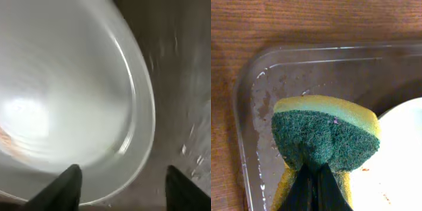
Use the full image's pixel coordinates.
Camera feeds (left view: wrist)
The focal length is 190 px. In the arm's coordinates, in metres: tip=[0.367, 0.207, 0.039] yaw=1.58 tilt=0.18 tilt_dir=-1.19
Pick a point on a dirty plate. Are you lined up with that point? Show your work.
Dirty plate: pixel (36, 88)
Going straight down, the gripper lands at: (132, 127)
Error right in the image ~ -0.068 m
Error up in the image ~ 0.023 m
Image right, in the arm's axes = (cos(yaw), sin(yaw)) = (cos(1.58), sin(1.58)) = (-0.009, 1.000)
Image up, in the arm's axes = (-sin(yaw), cos(yaw)) = (-1.000, -0.009)
Move = error right * image right + error up * image up = -0.068 * (-0.009, 1.000) + 0.023 * (-1.000, -0.009) = (-0.022, -0.068) m
New position = tip + move = (0.367, 0.207) + (-0.022, -0.068) = (0.345, 0.139) m
Distance to move = sqrt((-0.022)**2 + (-0.068)**2) = 0.071 m
Lined up (within 0.02 m)? 0.071 >= 0.02, so no
